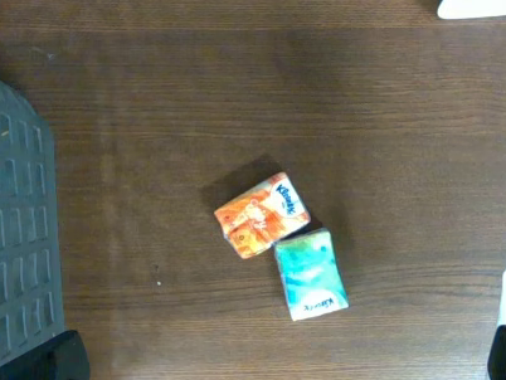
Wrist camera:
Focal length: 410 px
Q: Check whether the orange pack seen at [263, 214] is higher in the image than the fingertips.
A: Yes
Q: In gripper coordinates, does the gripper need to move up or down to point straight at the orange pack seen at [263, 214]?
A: Down
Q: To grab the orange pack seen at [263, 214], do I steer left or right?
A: Left
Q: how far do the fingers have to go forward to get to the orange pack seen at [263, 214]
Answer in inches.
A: 10.4 inches
